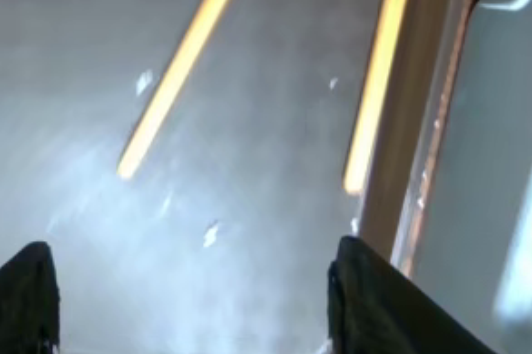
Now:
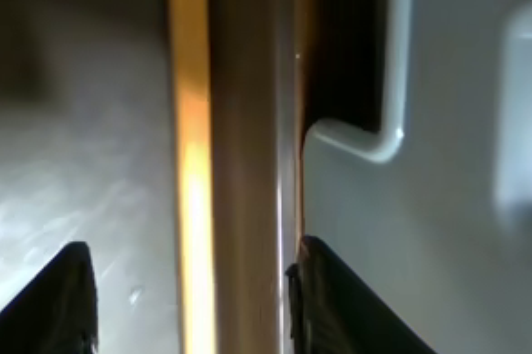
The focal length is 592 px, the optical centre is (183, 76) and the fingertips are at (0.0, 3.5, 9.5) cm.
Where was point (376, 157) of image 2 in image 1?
[514, 6]
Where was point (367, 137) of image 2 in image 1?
out of view
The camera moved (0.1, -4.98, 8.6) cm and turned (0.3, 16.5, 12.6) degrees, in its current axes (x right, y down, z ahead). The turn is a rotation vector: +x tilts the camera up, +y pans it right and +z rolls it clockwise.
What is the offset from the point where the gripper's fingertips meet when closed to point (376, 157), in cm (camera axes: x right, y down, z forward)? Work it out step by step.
Match in image 1: (514, 6)
Lens distortion: small
Corrected for the turn = (514, 6) rotated by (-0.3, -16.5, -12.6) degrees = (298, -30)
Shift in y = -30 − 157 = -187 px
Pixels from centre = -30 − 76 = -106 px
Depth = (focal length × move down − pixels from centre × move ahead) / shift = (592 × (-4.98) − (-106) × 8.6) / (-187) = (-2948.16 − (-911.6)) / (-187) = -2036.56 / (-187) = 10.9 cm
Right of the camera = (x − centre x) × depth / focal length = (376 − 183) × 10.9 / 592 = 3.6 cm
Down from the camera = (y − centre y) × depth / focal length = (157 − 76) × 10.9 / 592 = 1.5 cm
From the fingertips = (right, down, depth) − fingertips = (3.6, 1.5, 10.9) − (0.0, 3.5, 9.5) = (3.6, -2.0, 1.4) cm
Would the fingertips close on that exact spot? no
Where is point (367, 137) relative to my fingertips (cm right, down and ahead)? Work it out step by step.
Match in image 1: out of view, so can't triangulate
Depth by eye ≈ 11.8 cm
Right of the camera = (x − centre x) × depth / focal length = (367 − 183) × 11.8 / 592 = 3.7 cm
Down from the camera = (y − centre y) × depth / focal length = (137 − 76) × 11.8 / 592 = 1.2 cm
From the fingertips = (right, down, depth) − fingertips = (3.7, 1.2, 11.8) − (0.0, 3.5, 9.5) = (3.7, -2.3, 2.3) cm
Would the fingertips close on that exact spot? no
